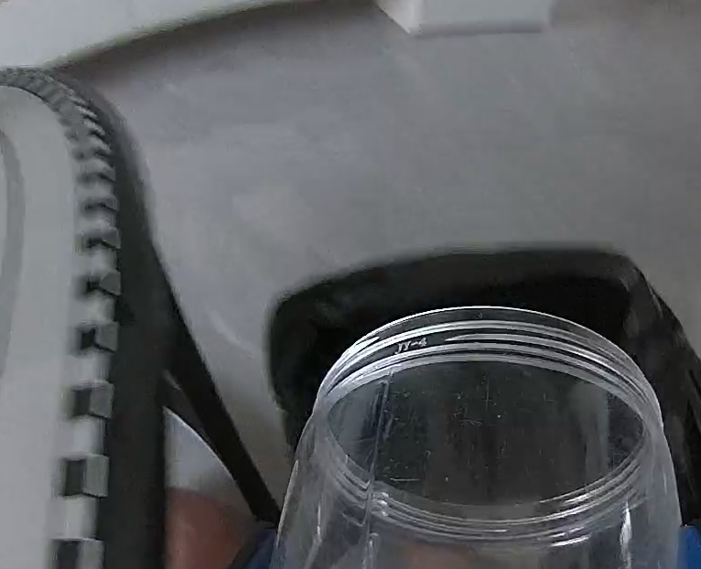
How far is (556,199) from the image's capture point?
2.863 feet

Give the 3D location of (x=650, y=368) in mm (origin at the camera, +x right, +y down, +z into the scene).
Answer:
(234, 61, 398)

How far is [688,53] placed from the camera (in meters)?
1.396

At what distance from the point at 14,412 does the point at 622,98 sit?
4.239 feet

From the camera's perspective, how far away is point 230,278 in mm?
787

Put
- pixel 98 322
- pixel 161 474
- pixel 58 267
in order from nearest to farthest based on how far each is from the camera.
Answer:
pixel 161 474 < pixel 98 322 < pixel 58 267

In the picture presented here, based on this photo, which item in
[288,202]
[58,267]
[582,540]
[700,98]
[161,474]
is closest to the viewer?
[582,540]

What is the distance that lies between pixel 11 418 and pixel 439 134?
948 millimetres

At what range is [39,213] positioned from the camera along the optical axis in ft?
0.743

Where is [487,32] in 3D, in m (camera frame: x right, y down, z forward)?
(0.317, -0.679, 1.367)

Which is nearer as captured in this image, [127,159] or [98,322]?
[98,322]

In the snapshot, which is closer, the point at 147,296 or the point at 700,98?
the point at 147,296

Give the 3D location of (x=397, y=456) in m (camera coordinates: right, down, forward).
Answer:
(0.008, 0.031, 0.099)

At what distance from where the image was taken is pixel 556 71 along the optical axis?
1.209 metres

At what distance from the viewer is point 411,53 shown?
1.265m

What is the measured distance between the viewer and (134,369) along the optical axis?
16.5cm

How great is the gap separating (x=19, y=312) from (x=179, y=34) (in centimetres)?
149.6

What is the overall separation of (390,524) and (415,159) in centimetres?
90.7

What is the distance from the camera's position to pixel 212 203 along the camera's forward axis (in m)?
0.907

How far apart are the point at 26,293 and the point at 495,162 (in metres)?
0.863

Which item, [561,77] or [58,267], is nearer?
[58,267]

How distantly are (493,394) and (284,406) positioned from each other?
1.034 feet

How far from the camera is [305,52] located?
1.289 m
